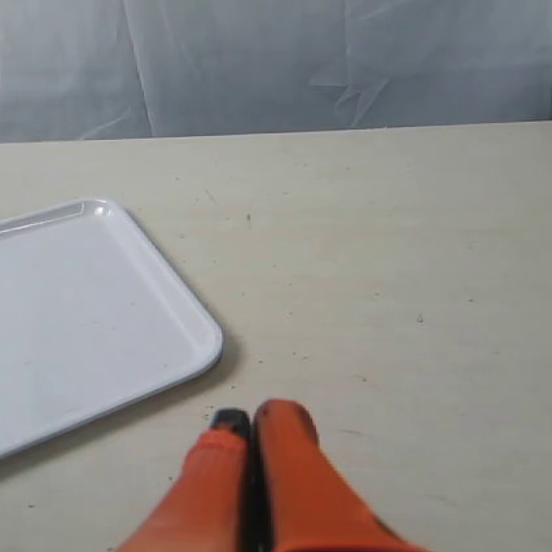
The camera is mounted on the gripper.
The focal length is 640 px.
* **axial distance tip to the tray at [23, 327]:** 11.2 inches
* **the tray sideways correction:** left by 5.7 inches
